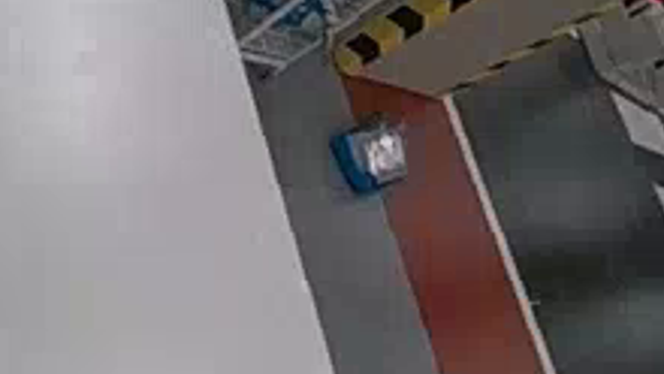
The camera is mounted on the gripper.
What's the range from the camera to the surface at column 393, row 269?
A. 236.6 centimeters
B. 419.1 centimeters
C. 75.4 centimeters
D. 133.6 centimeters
A
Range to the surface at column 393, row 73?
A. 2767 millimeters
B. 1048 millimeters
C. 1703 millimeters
A
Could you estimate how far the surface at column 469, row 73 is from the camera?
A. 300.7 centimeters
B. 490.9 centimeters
A
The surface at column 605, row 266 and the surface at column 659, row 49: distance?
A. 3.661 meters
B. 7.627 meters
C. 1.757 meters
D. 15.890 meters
A
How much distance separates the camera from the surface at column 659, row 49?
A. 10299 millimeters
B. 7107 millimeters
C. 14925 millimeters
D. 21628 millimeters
B
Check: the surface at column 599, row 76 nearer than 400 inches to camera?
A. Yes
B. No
A
